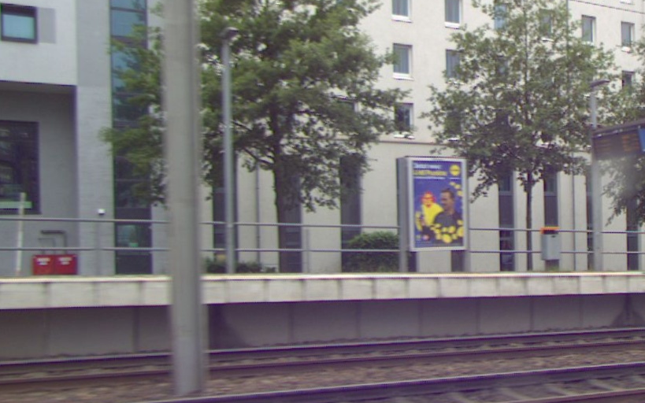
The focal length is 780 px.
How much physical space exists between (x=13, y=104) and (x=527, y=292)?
81.7 feet

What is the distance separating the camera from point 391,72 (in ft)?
121

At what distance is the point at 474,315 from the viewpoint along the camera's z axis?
1429 cm

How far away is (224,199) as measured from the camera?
48.5 ft

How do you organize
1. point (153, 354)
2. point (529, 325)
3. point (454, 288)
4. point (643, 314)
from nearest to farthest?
1. point (153, 354)
2. point (454, 288)
3. point (529, 325)
4. point (643, 314)

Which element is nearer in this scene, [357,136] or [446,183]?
[446,183]

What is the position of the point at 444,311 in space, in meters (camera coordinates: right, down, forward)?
(2.25, 1.95, 14.13)

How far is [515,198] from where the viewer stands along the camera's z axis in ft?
128

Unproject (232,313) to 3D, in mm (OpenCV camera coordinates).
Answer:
(-1400, 1749, 12919)

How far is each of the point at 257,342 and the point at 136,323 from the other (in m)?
1.83

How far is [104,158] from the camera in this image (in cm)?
3228

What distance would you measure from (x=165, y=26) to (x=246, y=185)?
83.4 ft

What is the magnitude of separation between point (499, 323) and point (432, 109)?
17.2 meters

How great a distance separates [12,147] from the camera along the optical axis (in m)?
33.3

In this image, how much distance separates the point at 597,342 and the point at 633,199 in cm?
2729

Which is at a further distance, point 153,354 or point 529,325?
point 529,325

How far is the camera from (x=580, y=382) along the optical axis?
8.84 meters

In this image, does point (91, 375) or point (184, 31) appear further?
point (91, 375)

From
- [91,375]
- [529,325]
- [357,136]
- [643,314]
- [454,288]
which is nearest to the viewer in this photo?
[91,375]

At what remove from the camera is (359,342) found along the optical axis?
39.6ft

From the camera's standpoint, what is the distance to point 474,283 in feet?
44.4

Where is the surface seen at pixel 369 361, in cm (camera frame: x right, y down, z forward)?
(64, 205, 1030)

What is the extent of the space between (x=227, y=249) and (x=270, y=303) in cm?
202
